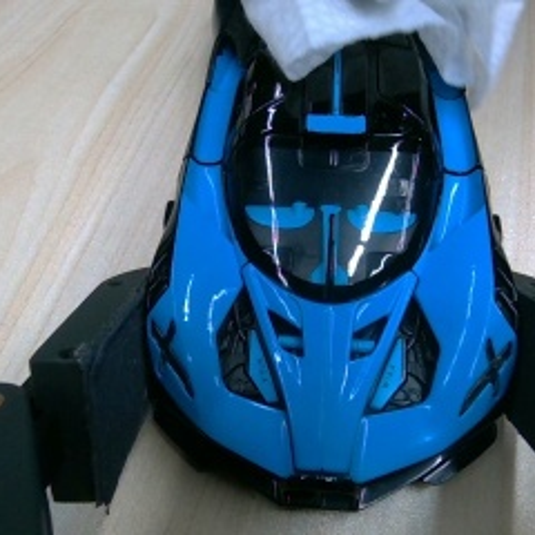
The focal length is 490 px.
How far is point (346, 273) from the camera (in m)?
0.078
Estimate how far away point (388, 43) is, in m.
0.093
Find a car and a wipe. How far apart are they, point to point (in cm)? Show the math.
Car: pixel (331, 288), depth ~ 7.7 cm
Wipe: pixel (306, 27), depth ~ 9.2 cm
Difference across the image ~ 4.9 cm
Depth difference = 9.2 - 7.7 = 1.5 cm
Distance = sqrt(difference across the image**2 + depth difference**2) = sqrt(4.9**2 + 1.5**2) = 5.1 cm
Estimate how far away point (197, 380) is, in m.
0.075
